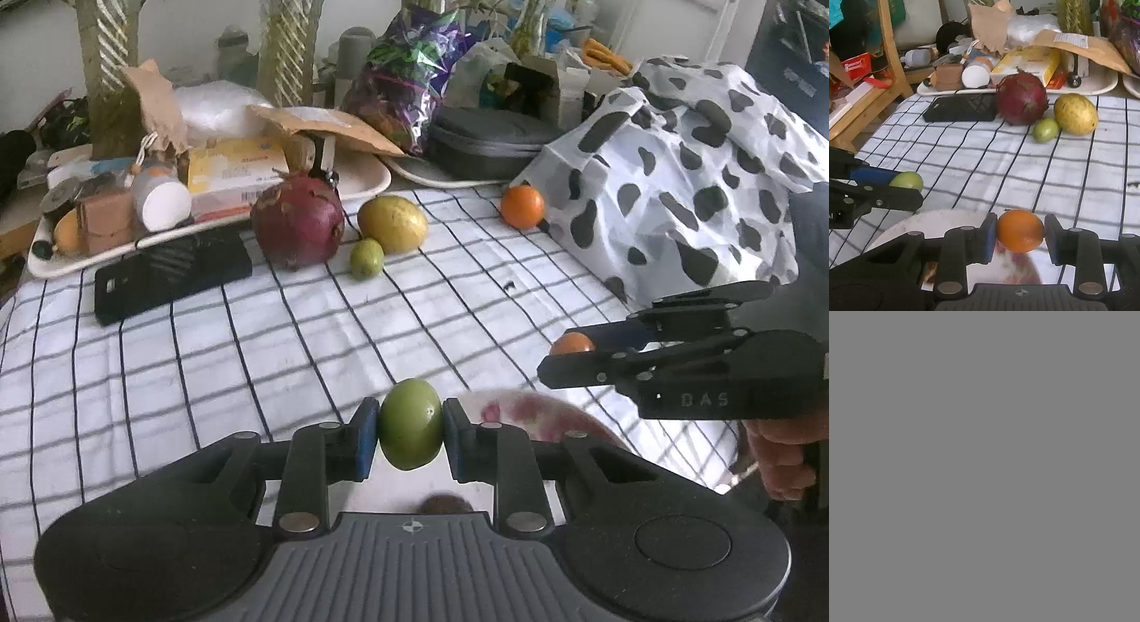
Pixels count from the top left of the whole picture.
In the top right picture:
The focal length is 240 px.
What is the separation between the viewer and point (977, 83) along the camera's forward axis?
0.444 m

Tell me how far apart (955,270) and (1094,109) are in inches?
10.84

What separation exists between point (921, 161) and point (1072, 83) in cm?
28.0

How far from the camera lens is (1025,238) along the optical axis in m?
0.122

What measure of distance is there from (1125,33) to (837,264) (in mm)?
580

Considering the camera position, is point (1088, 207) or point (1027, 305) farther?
point (1088, 207)

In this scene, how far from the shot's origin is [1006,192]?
0.898 feet

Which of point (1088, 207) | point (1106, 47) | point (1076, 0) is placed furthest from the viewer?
point (1076, 0)

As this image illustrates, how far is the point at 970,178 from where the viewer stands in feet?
1.009

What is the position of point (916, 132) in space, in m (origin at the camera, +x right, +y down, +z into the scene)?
(-0.124, -0.042, 0.424)

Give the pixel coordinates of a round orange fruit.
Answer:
(1020, 231)

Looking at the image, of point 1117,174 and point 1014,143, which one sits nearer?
point 1117,174

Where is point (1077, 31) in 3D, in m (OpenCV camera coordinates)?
(0.181, -0.258, 0.421)

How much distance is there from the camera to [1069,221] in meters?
0.223

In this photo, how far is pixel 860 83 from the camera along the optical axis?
2.566 ft

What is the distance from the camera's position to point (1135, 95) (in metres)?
0.314

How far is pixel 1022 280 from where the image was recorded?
18.0cm

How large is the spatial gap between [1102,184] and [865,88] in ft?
2.748
